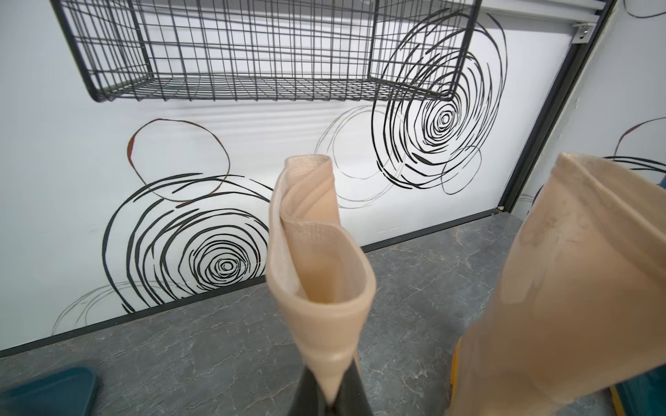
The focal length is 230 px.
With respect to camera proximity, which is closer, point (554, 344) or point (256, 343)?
point (554, 344)

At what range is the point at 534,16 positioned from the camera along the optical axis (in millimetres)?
413

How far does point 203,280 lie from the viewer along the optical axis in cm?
42.6

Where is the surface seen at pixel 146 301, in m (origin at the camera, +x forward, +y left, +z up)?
(0.398, 0.315, -0.147)

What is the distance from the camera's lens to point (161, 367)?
1.016ft

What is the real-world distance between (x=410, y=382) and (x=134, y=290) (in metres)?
0.446

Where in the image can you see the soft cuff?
(316, 274)

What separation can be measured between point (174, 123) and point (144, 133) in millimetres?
39

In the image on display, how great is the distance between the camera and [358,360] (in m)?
0.323

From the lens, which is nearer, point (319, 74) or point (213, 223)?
point (319, 74)

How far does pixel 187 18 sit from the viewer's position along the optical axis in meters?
0.239

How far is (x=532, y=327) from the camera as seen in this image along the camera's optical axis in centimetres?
17.4

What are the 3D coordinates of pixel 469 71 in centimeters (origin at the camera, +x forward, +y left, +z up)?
(44.2, -26.3, 24.6)

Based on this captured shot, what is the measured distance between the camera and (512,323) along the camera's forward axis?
0.637ft

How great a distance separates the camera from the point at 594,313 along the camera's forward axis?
0.134m

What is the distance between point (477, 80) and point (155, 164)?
1.899 ft

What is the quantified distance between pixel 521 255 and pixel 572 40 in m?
0.590

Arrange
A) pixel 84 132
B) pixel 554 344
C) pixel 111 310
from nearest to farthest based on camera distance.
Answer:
pixel 554 344, pixel 84 132, pixel 111 310
